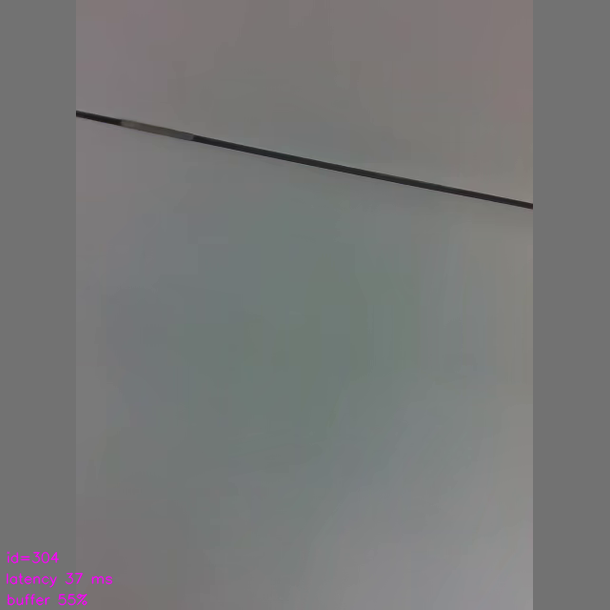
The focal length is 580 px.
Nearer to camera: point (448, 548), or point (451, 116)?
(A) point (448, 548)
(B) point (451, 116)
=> (B) point (451, 116)
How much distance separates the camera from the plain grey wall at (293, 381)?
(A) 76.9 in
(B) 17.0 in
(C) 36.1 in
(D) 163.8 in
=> (B) 17.0 in
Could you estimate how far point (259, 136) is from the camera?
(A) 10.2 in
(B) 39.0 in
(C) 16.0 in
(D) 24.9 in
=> (C) 16.0 in
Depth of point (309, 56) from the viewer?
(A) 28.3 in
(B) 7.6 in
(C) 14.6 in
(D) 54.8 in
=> (C) 14.6 in
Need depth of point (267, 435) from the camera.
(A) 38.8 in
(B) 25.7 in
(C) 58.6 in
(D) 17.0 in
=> (D) 17.0 in
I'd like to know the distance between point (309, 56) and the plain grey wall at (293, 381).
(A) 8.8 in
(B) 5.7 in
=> (A) 8.8 in
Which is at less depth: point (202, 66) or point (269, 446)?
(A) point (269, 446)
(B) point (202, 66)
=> (B) point (202, 66)
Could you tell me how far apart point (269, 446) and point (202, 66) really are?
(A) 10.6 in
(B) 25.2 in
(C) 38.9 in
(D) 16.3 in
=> (A) 10.6 in
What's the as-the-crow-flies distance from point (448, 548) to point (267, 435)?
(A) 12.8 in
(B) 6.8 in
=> (B) 6.8 in
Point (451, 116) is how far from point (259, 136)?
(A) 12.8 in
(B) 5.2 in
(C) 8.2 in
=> (B) 5.2 in
